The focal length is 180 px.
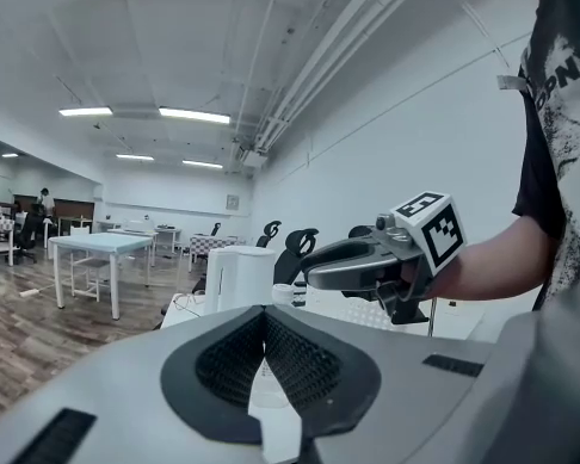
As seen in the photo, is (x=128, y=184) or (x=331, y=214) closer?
(x=331, y=214)

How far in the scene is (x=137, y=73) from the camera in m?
1.78

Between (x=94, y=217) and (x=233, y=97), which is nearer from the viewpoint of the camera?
(x=233, y=97)

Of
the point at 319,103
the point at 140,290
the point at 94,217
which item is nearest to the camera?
the point at 140,290

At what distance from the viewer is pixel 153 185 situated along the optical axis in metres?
4.67

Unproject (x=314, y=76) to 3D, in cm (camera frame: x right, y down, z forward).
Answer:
(32.7, -169.4, 159.8)

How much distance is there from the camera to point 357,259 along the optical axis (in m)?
0.21

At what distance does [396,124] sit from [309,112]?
6.204 feet

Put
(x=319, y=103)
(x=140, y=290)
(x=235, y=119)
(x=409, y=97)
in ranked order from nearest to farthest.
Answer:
(x=409, y=97)
(x=140, y=290)
(x=319, y=103)
(x=235, y=119)

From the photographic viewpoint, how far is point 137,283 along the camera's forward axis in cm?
226.4

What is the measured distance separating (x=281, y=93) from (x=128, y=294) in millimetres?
3987

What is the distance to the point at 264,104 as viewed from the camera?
121.66 inches

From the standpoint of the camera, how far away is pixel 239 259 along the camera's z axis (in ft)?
1.30

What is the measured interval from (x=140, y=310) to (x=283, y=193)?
309.2cm

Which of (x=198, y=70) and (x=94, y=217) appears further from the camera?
(x=94, y=217)

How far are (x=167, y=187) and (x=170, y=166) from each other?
0.72 meters

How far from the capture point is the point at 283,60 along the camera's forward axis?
81.47 inches

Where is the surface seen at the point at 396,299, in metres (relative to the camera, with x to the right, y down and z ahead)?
(0.138, 0.088, 0.215)

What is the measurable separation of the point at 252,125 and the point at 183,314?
4.34m

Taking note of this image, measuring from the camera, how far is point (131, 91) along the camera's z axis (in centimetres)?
212.6

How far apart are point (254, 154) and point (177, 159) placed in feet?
9.06

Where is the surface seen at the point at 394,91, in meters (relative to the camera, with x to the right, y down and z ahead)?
(0.970, -1.207, 1.244)

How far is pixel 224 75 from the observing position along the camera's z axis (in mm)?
2315
